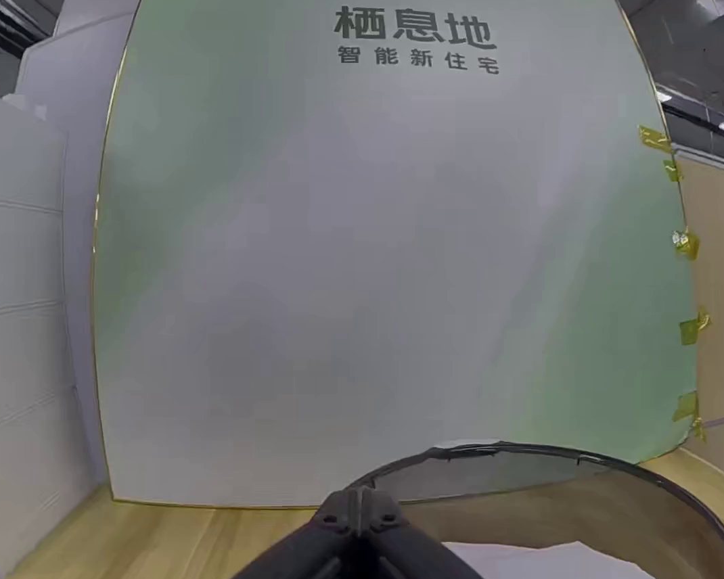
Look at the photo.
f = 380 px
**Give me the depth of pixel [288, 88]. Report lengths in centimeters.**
Roughly 60.1 cm.

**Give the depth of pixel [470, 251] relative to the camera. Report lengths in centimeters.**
Around 59.2 cm.

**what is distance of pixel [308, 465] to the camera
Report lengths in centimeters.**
54.1 cm from the camera.

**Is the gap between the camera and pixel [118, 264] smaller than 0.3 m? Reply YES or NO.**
NO.

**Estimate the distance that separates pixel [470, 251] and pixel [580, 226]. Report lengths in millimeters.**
Around 225 mm.

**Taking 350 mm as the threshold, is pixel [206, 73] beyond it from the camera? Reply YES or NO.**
YES.

